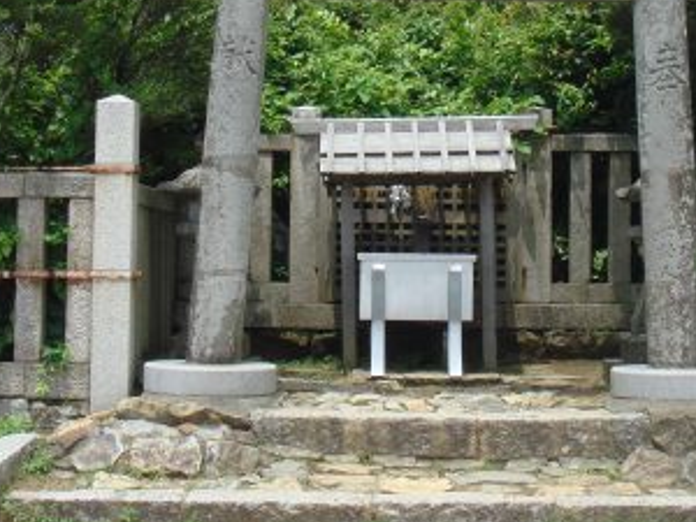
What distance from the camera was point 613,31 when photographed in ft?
37.1

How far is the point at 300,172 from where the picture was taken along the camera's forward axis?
11.0m

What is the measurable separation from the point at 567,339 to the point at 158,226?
3572 mm

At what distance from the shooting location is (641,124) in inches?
346

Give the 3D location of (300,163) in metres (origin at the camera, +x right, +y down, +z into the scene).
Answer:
(-0.40, -0.82, 11.01)

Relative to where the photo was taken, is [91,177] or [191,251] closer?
[91,177]

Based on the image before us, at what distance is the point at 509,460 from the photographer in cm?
791

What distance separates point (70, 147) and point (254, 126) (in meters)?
2.13

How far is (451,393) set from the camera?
9.20 meters

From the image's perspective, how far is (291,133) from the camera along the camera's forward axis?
443 inches

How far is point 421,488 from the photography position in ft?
24.1

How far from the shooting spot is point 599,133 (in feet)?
36.7

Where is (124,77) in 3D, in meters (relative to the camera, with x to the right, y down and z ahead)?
(-1.81, -1.48, 10.68)

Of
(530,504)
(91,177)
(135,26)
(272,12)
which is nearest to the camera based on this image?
(530,504)

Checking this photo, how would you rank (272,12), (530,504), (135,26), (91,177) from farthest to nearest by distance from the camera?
(272,12) → (135,26) → (91,177) → (530,504)

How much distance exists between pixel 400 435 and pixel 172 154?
4.36 meters

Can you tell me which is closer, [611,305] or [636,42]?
[636,42]

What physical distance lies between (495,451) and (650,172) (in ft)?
7.28

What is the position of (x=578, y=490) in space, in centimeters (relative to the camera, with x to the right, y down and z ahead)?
(129, 128, 733)

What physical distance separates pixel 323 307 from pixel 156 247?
63.5 inches

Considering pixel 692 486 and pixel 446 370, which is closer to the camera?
pixel 692 486

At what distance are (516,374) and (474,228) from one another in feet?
5.03

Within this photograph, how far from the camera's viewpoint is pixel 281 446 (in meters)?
8.01
